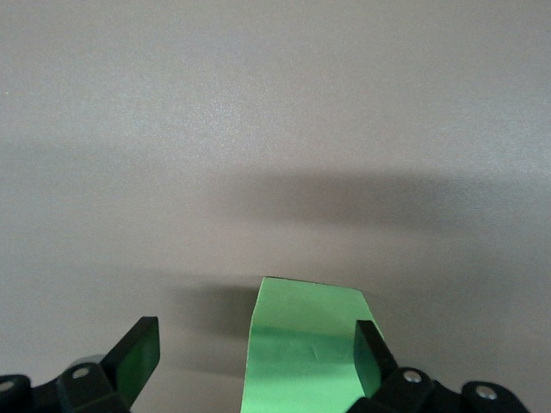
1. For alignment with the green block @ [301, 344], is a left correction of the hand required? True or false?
False.
